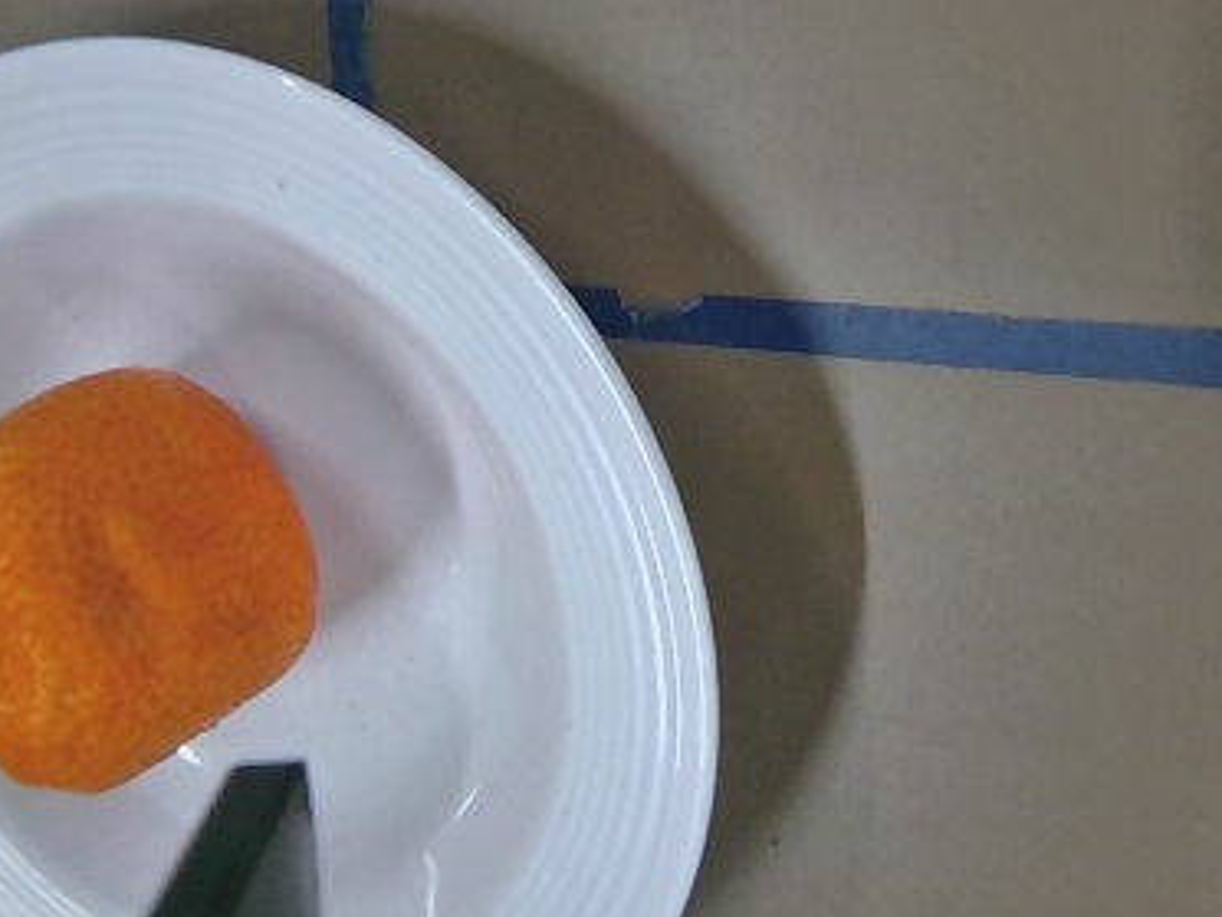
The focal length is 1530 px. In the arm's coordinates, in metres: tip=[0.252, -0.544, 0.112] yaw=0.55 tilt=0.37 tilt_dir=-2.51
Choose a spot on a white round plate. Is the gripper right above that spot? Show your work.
White round plate: at (83, 205)
Where the gripper would land: (967, 475)
Gap right in the image ≈ -0.164 m
Gap up in the image ≈ 0.048 m
Image right, in the arm's axes = (cos(yaw), sin(yaw)) = (cos(0.55), sin(0.55)) = (0.853, 0.523)
Image up, in the arm's axes = (-sin(yaw), cos(yaw)) = (-0.523, 0.853)
Move = gap right * image right + gap up * image up = -0.164 * (0.853, 0.523) + 0.048 * (-0.523, 0.853) = (-0.165, -0.045) m
New position = tip + move = (0.252, -0.544) + (-0.165, -0.045) = (0.087, -0.589) m
Length of the move = sqrt((-0.165)^2 + (-0.045)^2) = 0.171 m
Lined up (within 0.02 m)? 0.171 >= 0.02, so no
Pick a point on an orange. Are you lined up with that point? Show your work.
Orange: at (100, 573)
Where the gripper would land: (967, 475)
Gap right in the image ≈ -0.144 m
Gap up in the image ≈ -0.015 m
Image right, in the arm's axes = (cos(yaw), sin(yaw)) = (cos(0.55), sin(0.55)) = (0.853, 0.523)
Image up, in the arm's axes = (-sin(yaw), cos(yaw)) = (-0.523, 0.853)
Move = gap right * image right + gap up * image up = -0.144 * (0.853, 0.523) + (-0.015) * (-0.523, 0.853) = (-0.115, -0.088) m
New position = tip + move = (0.252, -0.544) + (-0.115, -0.088) = (0.137, -0.632) m
Length of the move = sqrt((-0.115)^2 + (-0.088)^2) = 0.145 m
Lined up (within 0.02 m)? 0.145 >= 0.02, so no
